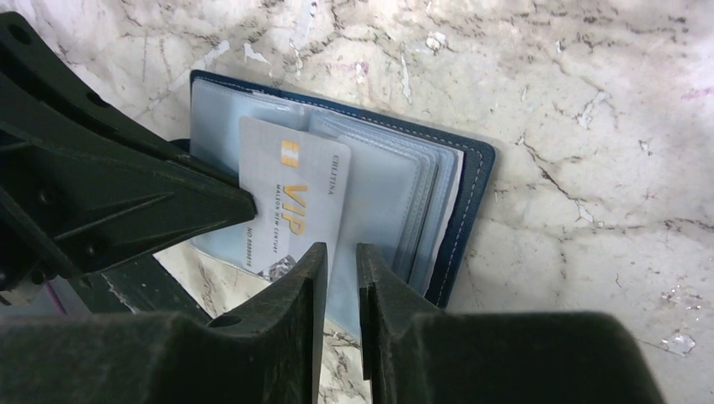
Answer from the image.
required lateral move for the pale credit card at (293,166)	left
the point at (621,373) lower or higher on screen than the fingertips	lower
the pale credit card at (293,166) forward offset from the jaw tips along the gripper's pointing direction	36mm
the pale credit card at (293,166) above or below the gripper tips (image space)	above
